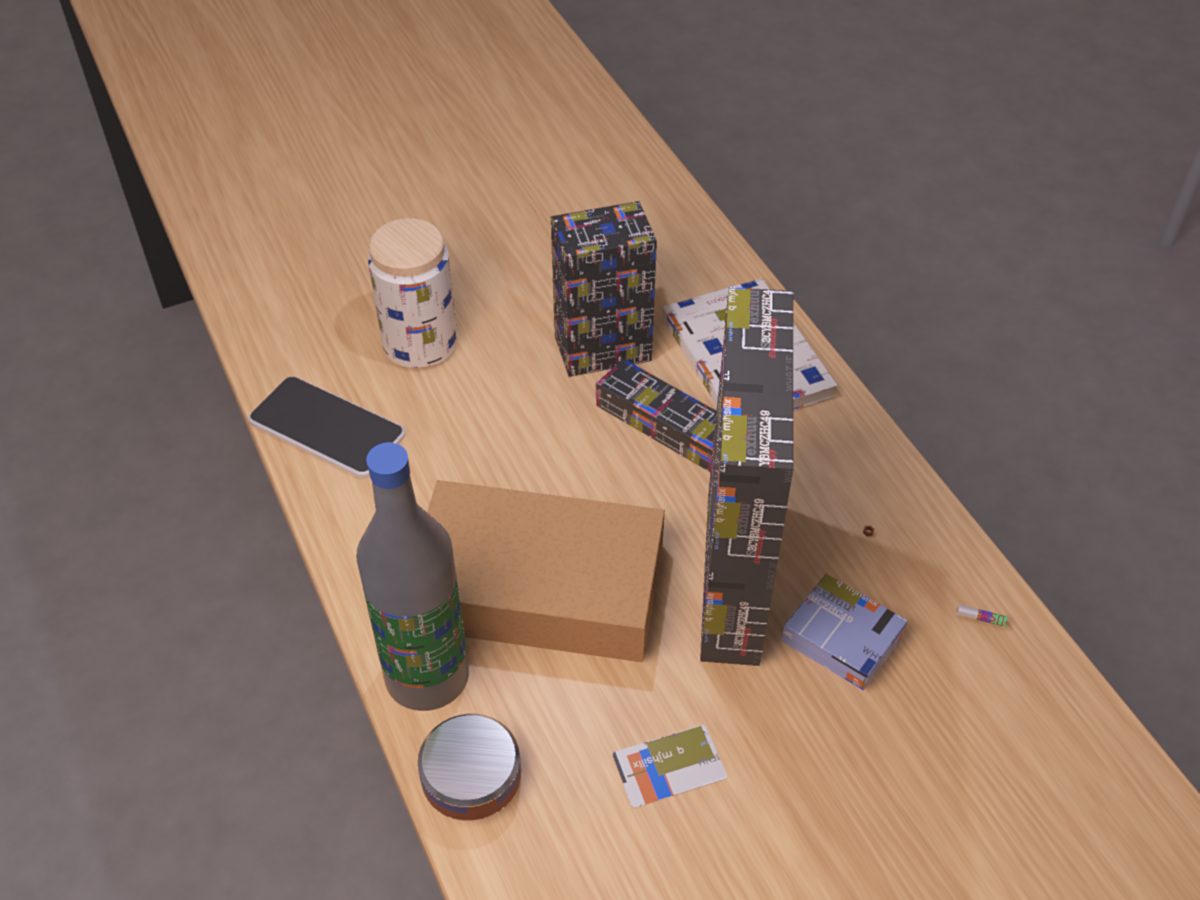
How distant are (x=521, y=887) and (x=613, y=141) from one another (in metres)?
0.969

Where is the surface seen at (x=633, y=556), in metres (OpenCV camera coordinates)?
(0.030, 0.096, 1.243)

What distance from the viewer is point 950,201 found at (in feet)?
9.133

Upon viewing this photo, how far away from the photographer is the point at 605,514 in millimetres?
1274

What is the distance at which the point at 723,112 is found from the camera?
2974 millimetres

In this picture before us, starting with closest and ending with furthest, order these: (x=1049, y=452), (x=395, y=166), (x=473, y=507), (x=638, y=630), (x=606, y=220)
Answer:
(x=638, y=630) → (x=473, y=507) → (x=606, y=220) → (x=395, y=166) → (x=1049, y=452)

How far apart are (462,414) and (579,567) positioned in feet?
0.892

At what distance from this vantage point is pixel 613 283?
1377 mm

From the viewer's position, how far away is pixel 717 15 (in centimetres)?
321.6

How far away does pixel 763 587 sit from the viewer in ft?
3.742

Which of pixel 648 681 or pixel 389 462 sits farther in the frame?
pixel 648 681

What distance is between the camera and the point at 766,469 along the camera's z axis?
1.024 m

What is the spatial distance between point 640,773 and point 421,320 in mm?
524

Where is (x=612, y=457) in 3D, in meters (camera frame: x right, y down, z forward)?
(0.013, 0.008, 1.393)

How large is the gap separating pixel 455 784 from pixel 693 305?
62.0 cm

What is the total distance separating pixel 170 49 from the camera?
72.98 inches

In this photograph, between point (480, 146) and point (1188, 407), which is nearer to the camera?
point (480, 146)
